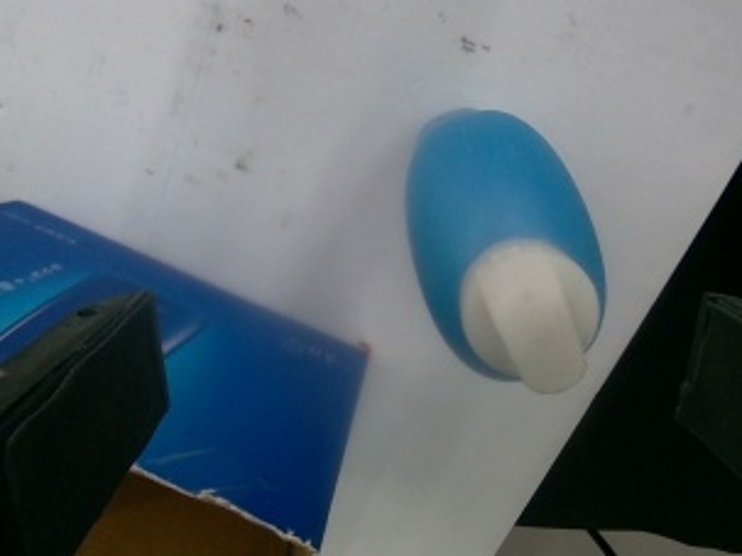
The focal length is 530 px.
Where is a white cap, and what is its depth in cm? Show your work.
Location: (530, 312)
Edge pixels: (465, 277), (588, 342)
Size in pixels = √((588 - 465)² + (342 - 277)²) = 139 px
Actual size ≈ 3.3 cm
Distance from the camera = focal length × actual size / size in pixels = 530 × 3.3 / 139 = 12.6 cm
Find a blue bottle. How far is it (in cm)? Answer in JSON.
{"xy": [505, 251], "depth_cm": 13.0}
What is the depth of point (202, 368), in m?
0.251
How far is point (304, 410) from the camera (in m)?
0.255
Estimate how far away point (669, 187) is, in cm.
29.5
